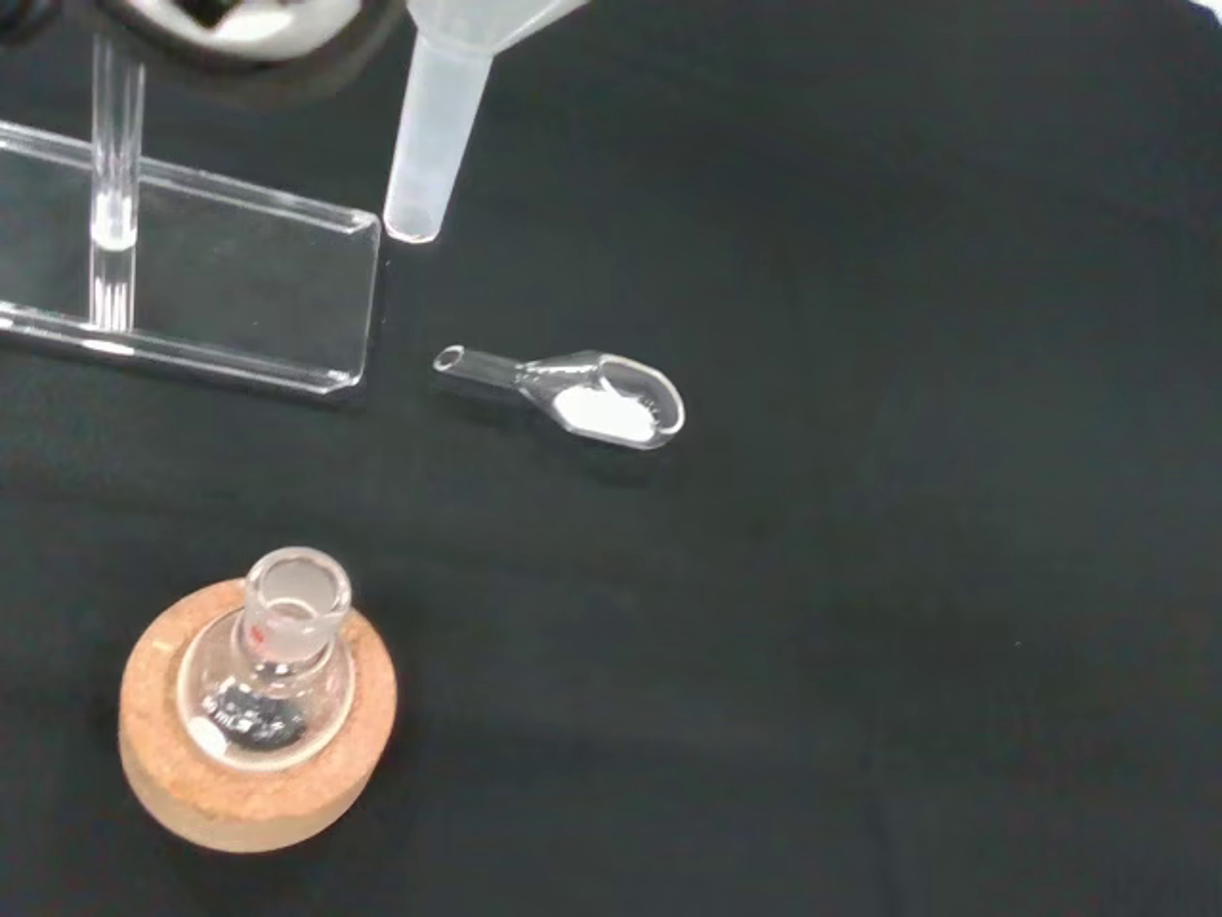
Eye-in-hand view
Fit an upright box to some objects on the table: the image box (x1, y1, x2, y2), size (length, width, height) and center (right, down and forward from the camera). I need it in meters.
- glass weighing funnel: [433, 346, 685, 451], [0.106, 0.028, 0.021], [-0.020, -0.028, 0.488] m

